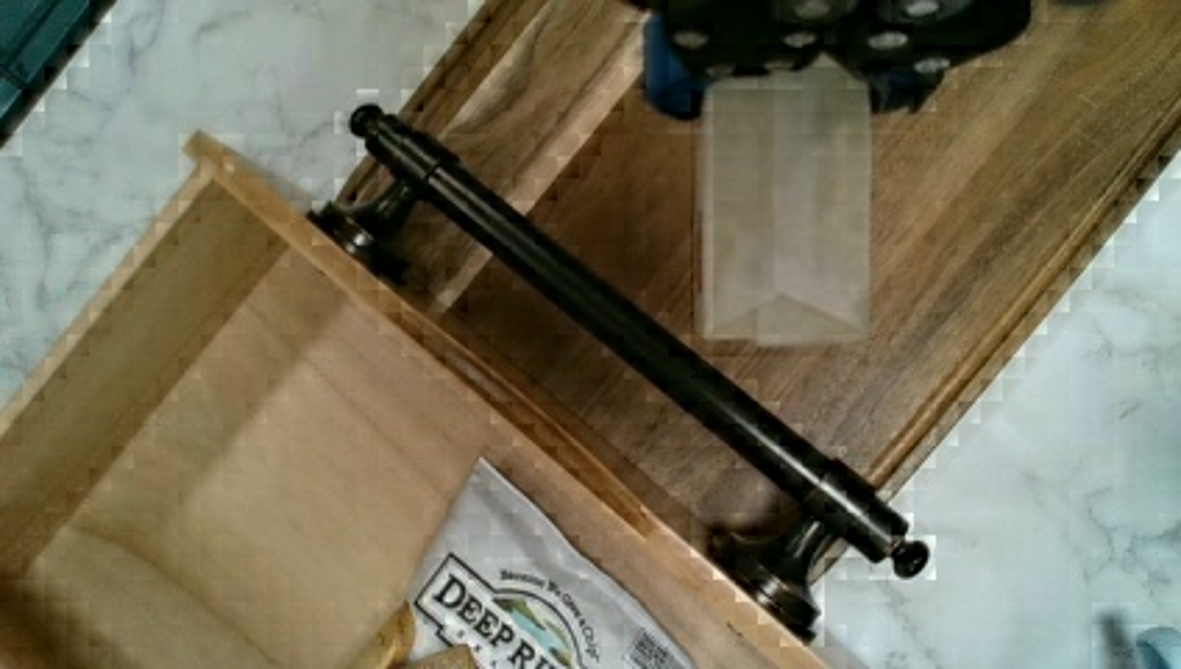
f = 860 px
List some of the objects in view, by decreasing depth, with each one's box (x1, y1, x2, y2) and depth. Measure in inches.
wooden drawer: [0, 134, 819, 669], 17.3 in
wooden board: [454, 0, 1181, 524], 16.0 in
white snack bag: [409, 460, 694, 669], 15.1 in

